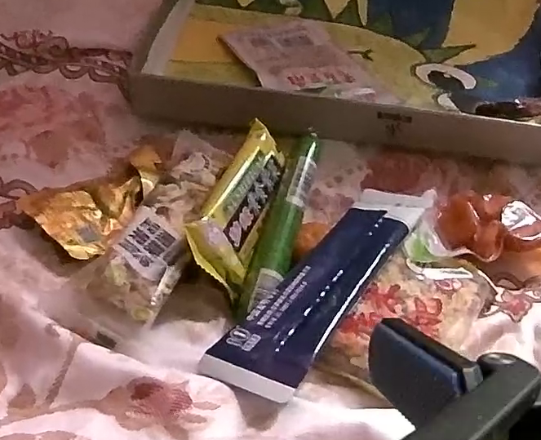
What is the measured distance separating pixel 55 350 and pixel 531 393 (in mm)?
209

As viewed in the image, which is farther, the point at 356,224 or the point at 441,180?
the point at 441,180

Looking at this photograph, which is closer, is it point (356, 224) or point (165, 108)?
point (356, 224)

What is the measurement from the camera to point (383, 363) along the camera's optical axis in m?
0.138

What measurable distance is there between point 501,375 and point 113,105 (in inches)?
15.06

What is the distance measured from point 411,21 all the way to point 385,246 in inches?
13.33

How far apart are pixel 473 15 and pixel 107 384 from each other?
0.507 metres

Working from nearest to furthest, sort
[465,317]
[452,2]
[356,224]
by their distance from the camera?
1. [465,317]
2. [356,224]
3. [452,2]

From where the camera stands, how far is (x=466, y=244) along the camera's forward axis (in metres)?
0.345

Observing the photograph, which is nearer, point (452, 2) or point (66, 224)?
point (66, 224)

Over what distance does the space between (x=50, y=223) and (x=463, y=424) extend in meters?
0.281

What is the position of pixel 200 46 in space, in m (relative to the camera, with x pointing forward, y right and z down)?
(0.500, -0.058, -0.148)

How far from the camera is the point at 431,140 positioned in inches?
15.99

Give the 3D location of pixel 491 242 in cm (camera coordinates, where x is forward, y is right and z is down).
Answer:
(33.6, 12.9, 1.4)

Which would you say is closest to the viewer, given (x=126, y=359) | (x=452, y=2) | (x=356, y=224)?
(x=126, y=359)

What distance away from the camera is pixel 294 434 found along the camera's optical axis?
23.1cm

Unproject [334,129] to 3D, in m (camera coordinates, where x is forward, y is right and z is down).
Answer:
(0.409, 0.044, -0.061)

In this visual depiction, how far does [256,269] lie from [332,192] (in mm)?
107

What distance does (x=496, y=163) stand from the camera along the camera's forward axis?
42.1 centimetres

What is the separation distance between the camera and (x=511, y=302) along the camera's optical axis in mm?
317

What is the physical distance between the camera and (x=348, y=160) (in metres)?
0.411

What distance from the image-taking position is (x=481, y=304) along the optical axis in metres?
0.313

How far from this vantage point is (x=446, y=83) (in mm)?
489
